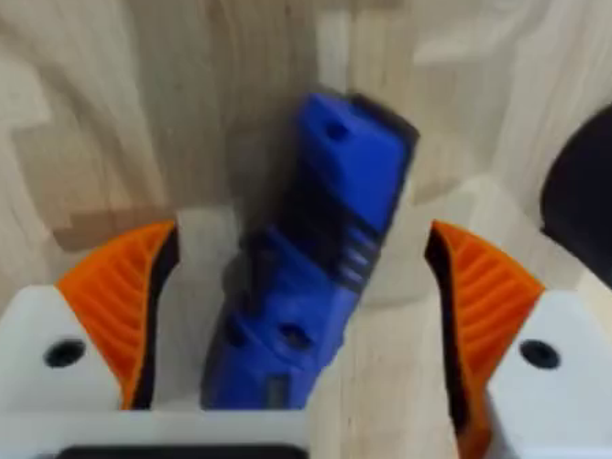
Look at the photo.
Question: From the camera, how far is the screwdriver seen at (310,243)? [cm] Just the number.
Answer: 18.0

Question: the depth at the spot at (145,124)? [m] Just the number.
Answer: 0.169

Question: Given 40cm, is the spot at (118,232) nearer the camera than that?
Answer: Yes.

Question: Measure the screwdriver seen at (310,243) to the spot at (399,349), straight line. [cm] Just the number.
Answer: 13.0

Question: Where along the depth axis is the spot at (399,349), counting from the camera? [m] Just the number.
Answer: 0.283

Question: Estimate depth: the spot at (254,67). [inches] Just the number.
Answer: 6.6

